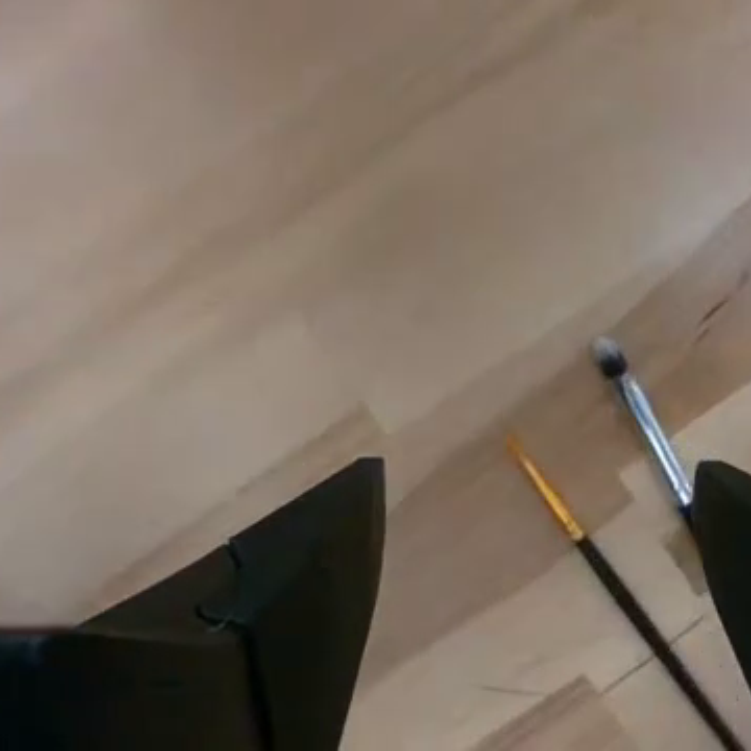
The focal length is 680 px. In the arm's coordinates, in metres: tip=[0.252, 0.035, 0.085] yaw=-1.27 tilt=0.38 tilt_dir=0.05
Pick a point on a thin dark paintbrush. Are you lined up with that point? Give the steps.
Thin dark paintbrush: pixel (606, 574)
Where the gripper would land: (482, 454)
Error right in the picture ≈ 0.036 m
Error up in the picture ≈ -0.034 m
Picture right, in the arm's axes = (cos(yaw), sin(yaw)) = (cos(-1.27), sin(-1.27)) = (0.296, -0.955)
Picture up, in the arm's axes = (-sin(yaw), cos(yaw)) = (0.955, 0.296)
Move = error right * picture right + error up * picture up = 0.036 * (0.296, -0.955) + (-0.034) * (0.955, 0.296) = (-0.022, -0.044) m
Goal = tip + move = (0.252, 0.035) + (-0.022, -0.044) = (0.230, -0.009) m
Distance to move = sqrt((-0.022)^2 + (-0.044)^2) = 0.049 m
Lined up (within 0.02 m)? 0.049 >= 0.02, so no
